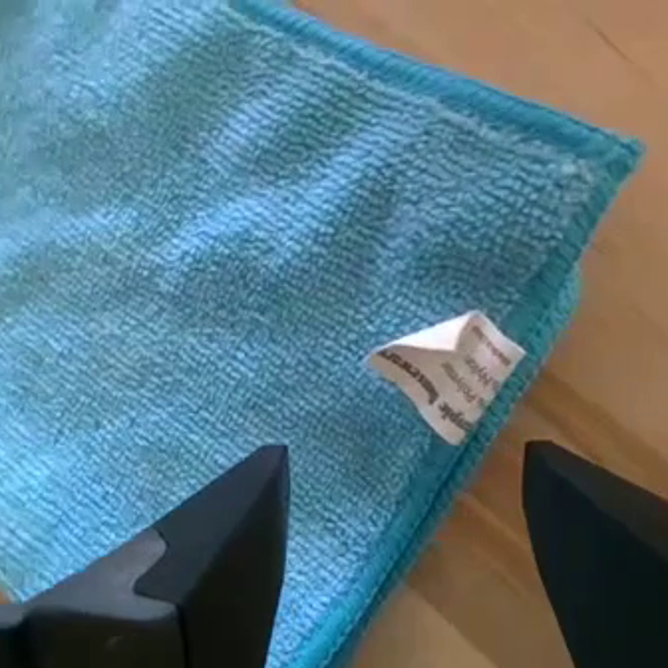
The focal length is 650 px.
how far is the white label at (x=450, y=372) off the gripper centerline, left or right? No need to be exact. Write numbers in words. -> Right seven millimetres
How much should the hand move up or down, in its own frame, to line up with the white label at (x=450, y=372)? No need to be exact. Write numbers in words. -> Up thirteen millimetres
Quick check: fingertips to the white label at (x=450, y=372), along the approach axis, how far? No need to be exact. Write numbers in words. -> Twelve millimetres
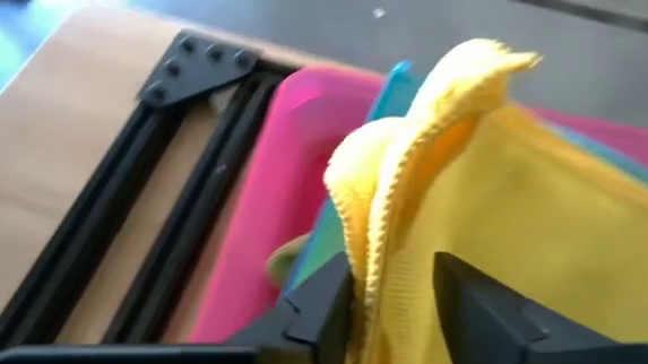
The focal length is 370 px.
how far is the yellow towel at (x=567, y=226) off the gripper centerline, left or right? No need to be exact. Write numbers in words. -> Right fifty-seven millimetres
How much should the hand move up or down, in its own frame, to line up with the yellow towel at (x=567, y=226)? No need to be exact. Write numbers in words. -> Up eight millimetres
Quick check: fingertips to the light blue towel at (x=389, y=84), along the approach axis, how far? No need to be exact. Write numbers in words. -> One hundred three millimetres
